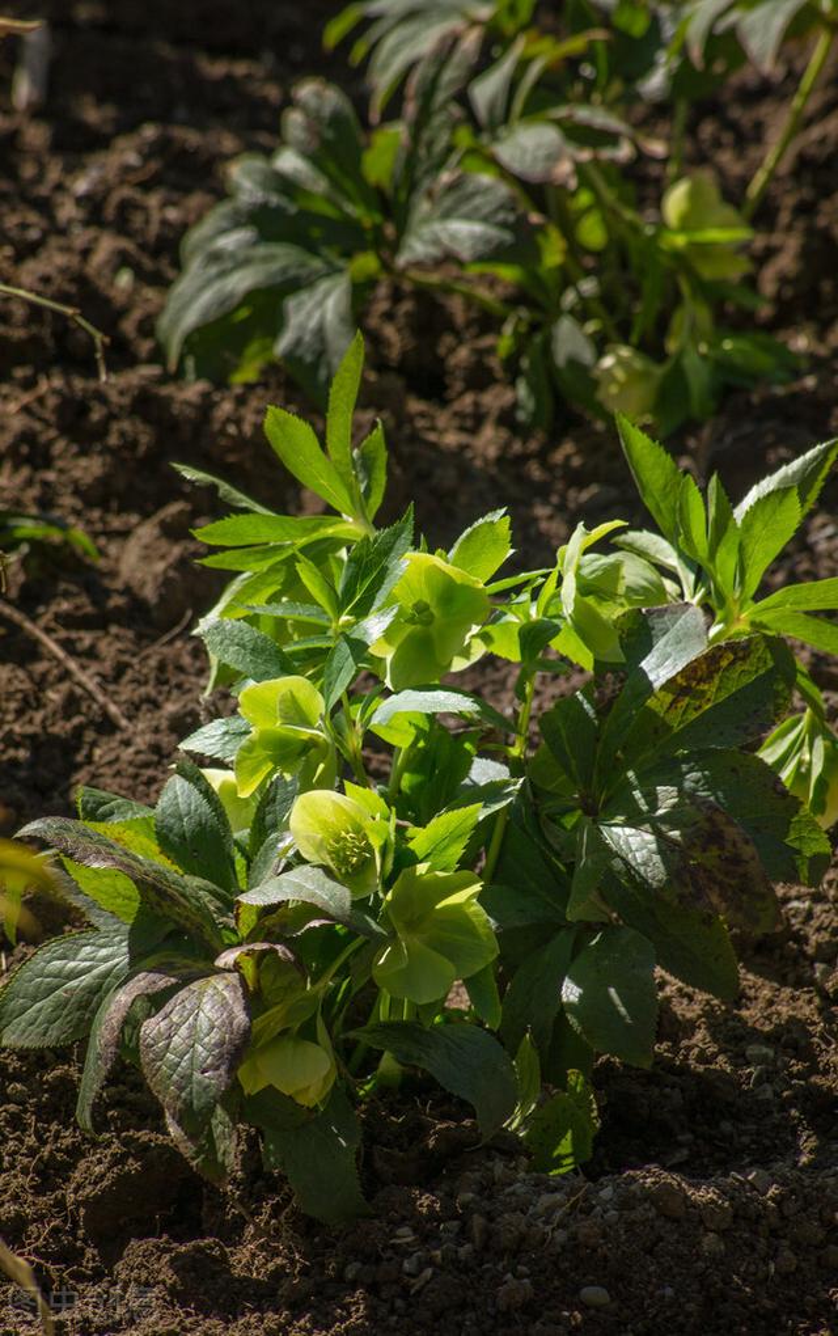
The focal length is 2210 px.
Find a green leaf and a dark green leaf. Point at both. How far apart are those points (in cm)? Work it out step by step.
Green leaf: pixel (143, 872), depth ≈ 93.3 cm
Dark green leaf: pixel (197, 1048), depth ≈ 90.1 cm
Offset in the image plane ≈ 7.3 cm
Depth offset = 93.3 - 90.1 = 3.2 cm
Total distance = √(offset in the image plane² + depth offset²) = √(7.3² + 3.2²) = 8.0 cm
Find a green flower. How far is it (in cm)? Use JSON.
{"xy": [434, 934], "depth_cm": 96.5}
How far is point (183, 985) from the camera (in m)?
0.936
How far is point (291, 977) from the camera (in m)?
0.949
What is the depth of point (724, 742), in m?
1.015
